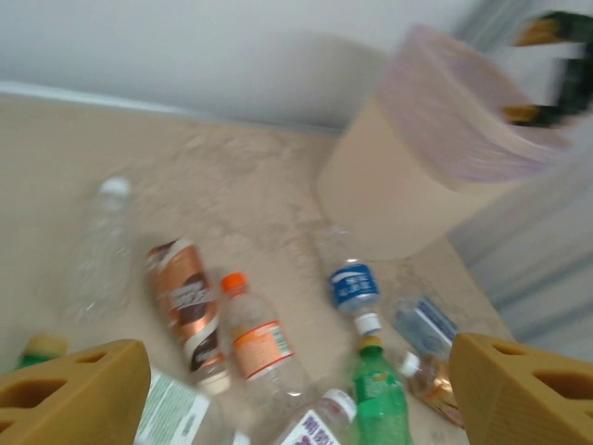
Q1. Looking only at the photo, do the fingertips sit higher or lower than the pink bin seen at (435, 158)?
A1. lower

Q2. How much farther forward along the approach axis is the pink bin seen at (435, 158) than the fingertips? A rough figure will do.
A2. about 37 cm

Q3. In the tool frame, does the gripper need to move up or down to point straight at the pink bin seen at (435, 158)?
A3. down

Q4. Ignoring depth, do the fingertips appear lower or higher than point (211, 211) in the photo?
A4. lower

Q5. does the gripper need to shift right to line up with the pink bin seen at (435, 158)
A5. yes

